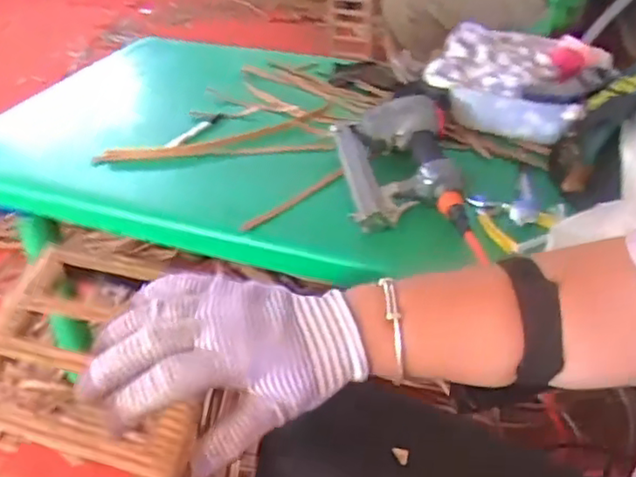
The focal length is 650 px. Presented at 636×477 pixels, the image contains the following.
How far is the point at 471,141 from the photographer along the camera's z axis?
807mm

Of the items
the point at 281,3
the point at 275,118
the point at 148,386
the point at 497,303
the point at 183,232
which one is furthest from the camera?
the point at 281,3

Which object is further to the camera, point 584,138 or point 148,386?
point 584,138

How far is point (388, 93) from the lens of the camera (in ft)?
3.081

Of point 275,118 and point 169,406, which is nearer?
point 169,406

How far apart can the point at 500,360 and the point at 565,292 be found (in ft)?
0.185

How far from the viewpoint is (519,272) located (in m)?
0.397

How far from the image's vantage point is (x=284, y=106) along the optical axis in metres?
0.941

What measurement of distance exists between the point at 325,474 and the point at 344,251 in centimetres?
28.4

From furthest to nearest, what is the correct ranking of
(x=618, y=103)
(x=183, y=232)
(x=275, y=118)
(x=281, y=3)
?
(x=281, y=3)
(x=275, y=118)
(x=183, y=232)
(x=618, y=103)

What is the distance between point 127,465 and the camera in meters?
0.324

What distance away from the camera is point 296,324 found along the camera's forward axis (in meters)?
0.382

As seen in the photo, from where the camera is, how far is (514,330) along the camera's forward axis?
0.388 meters

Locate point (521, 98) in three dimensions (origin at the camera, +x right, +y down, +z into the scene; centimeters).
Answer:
(24.4, -16.8, 77.7)

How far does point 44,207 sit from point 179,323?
0.554 meters

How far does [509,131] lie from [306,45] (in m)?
1.463

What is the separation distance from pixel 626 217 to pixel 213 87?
2.020 feet

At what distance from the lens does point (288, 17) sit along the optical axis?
204.2 centimetres

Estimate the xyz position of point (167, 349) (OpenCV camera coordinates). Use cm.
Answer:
(-8.4, 6.2, 36.1)

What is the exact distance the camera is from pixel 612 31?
0.923 metres

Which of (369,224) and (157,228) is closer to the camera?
(369,224)

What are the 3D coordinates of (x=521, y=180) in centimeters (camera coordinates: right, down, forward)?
(24.4, -6.9, 77.7)

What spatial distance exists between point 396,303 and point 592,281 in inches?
4.67
